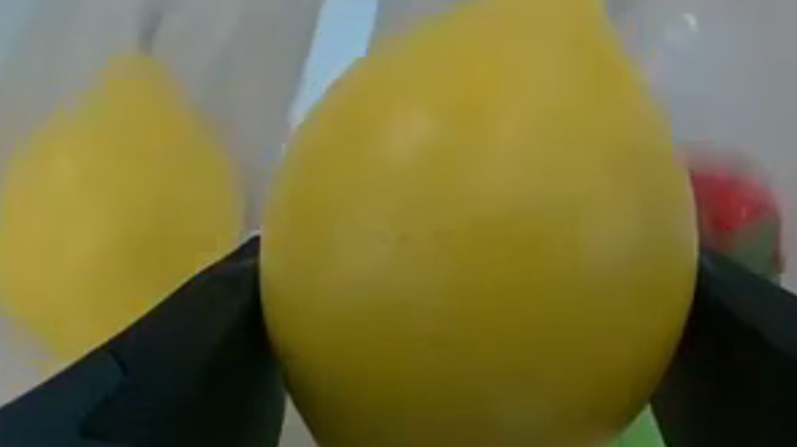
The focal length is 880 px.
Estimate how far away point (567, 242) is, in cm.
7.4
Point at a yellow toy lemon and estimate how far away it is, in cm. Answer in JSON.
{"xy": [481, 247], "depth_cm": 7.4}
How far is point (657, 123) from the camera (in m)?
0.08
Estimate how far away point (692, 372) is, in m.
0.09
